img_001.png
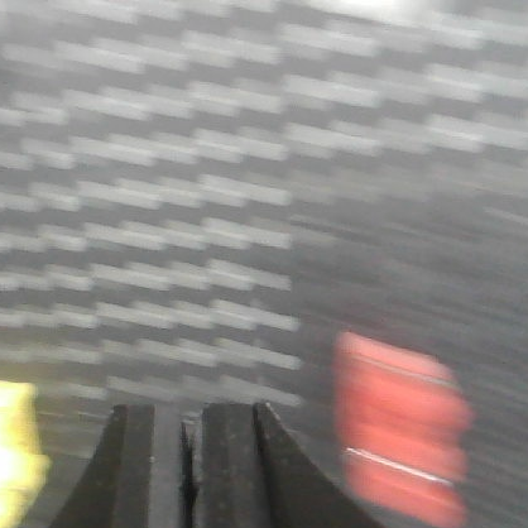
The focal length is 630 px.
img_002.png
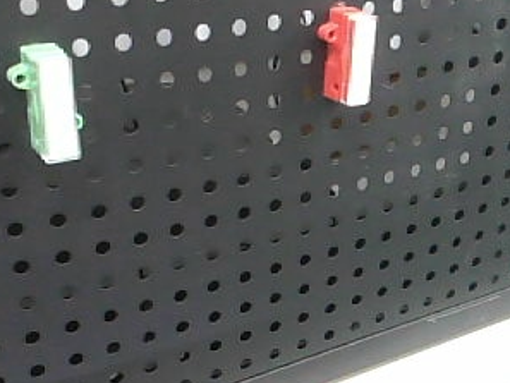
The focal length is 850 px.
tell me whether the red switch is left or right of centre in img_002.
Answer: right
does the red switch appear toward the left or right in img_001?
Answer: right
